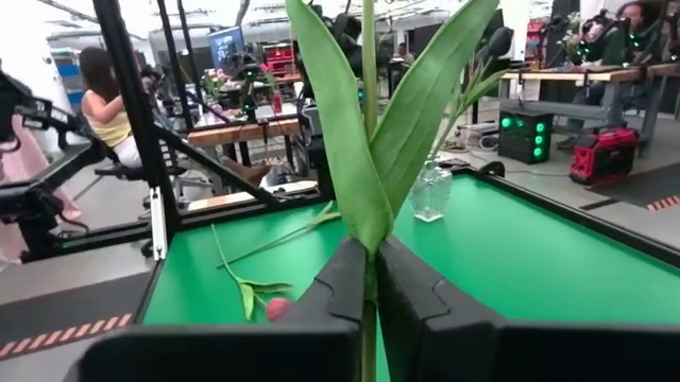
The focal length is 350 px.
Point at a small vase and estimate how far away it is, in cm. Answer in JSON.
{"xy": [430, 190], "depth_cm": 66.8}
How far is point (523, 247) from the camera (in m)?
0.566
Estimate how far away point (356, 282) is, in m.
0.071
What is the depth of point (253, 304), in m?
0.507
